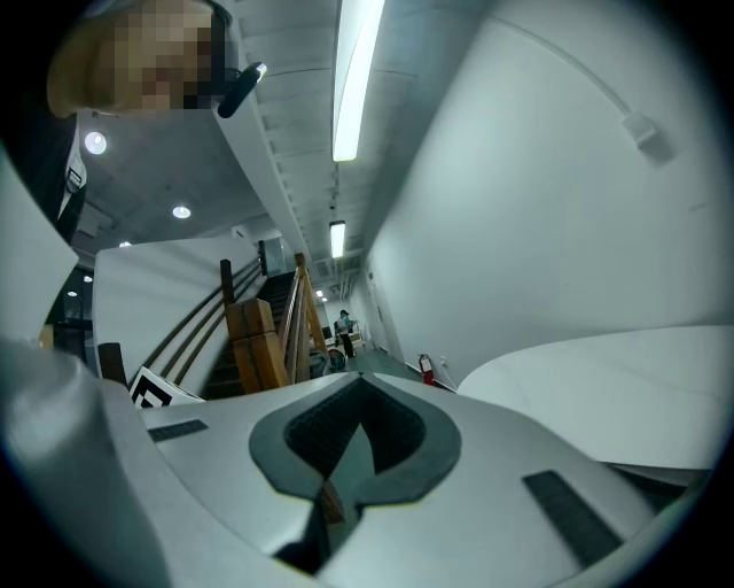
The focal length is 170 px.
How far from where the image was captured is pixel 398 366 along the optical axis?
9.612 ft

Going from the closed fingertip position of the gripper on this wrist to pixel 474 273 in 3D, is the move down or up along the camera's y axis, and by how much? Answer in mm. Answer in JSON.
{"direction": "up", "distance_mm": 166}

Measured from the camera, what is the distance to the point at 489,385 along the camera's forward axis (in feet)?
1.583

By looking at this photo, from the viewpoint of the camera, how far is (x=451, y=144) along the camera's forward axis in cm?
80.4

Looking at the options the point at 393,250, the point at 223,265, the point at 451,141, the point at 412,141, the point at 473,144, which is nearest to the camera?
the point at 473,144

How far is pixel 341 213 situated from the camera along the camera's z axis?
2.401m

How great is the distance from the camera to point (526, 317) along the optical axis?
689 mm

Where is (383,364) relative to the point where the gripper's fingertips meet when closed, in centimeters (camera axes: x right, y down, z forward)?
(32.1, 139.0, 316.2)

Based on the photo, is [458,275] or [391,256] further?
[391,256]

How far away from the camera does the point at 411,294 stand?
1997 millimetres

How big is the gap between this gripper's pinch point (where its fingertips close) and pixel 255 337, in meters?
0.697

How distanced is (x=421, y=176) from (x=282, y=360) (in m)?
1.555

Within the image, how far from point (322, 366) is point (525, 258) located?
2.077m

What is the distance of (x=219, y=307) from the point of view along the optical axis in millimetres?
2224

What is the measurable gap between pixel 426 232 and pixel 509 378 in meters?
1.230

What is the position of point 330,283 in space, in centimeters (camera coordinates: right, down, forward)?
(-98.6, -22.9, 457.1)

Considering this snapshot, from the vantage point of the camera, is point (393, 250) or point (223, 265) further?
point (223, 265)

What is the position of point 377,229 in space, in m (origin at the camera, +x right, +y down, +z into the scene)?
(0.148, -0.911, 2.440)

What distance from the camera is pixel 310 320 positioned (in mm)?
2633

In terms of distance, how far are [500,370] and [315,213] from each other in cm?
250.6

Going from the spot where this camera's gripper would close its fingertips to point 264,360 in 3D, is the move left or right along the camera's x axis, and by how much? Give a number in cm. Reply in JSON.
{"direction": "left", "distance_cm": 40.9}

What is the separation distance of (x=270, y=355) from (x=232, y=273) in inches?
132.90

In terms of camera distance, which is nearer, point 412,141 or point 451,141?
point 451,141

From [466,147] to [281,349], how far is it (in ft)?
5.069

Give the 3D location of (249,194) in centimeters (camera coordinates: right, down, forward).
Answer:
(-312.1, -256.0, 370.8)

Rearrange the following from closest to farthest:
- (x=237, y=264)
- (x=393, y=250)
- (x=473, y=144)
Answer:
(x=473, y=144), (x=393, y=250), (x=237, y=264)

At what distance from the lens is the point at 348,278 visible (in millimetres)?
4616
